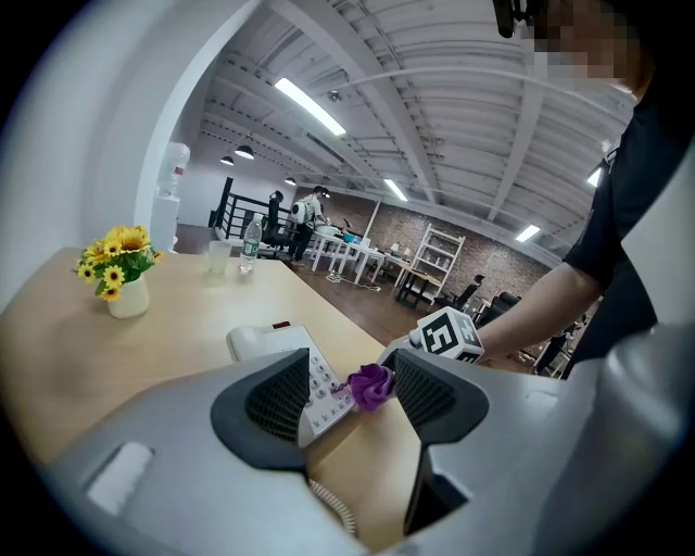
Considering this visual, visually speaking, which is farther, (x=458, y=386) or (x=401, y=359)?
(x=401, y=359)

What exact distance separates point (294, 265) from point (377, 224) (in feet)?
11.00

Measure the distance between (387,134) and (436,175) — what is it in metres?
1.58

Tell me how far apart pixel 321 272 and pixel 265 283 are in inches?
116.81

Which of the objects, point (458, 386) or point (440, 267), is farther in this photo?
point (440, 267)

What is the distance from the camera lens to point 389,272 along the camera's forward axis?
5060 mm

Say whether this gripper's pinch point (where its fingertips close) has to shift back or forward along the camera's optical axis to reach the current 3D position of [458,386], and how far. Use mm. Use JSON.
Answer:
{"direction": "back", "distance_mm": 62}

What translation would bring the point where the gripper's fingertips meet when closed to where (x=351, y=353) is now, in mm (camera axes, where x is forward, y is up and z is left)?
(303, -157, 2)

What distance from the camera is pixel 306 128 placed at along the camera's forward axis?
2783mm

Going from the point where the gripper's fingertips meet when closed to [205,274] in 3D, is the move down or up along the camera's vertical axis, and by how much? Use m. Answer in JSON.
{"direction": "up", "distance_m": 0.056}

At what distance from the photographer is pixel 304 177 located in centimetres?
547.6

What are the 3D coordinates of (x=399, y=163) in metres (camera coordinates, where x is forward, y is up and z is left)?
(3.371, 2.654, -1.187)

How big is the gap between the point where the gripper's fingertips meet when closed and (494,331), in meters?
0.27

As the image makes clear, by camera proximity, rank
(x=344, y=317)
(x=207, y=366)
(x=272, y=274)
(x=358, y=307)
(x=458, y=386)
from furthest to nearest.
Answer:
(x=358, y=307) > (x=272, y=274) > (x=344, y=317) > (x=207, y=366) > (x=458, y=386)

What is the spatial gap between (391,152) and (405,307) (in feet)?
11.23

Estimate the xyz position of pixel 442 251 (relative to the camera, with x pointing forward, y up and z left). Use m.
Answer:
(4.320, 0.677, -2.684)

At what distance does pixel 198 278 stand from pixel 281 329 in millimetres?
379

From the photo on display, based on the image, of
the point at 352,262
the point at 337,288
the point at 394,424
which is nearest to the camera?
the point at 394,424

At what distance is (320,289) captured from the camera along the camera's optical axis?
2.73 m

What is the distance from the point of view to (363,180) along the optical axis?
5108 mm

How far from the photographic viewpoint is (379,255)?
147.22 inches

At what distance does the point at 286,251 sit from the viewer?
301.0 cm

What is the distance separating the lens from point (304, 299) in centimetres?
59.1

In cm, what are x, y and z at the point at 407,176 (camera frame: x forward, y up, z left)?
(381.5, 260.3, -154.7)

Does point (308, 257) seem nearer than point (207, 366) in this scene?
No

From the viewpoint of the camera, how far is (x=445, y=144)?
213.3 centimetres

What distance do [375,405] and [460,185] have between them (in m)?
4.49
